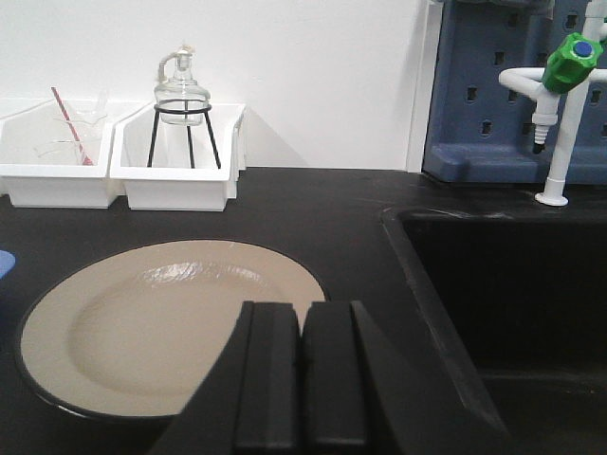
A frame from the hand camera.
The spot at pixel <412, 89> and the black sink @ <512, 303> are 38.0 centimetres apart.
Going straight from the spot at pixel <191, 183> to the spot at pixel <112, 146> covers 11.4 centimetres.
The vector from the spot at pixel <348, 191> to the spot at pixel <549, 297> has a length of 34.1 centimetres.
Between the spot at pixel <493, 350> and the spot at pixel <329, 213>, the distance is 35.1 centimetres.
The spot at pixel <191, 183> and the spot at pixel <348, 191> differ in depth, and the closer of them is the spot at pixel <191, 183>.
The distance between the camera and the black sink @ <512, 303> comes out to 71.2 centimetres.
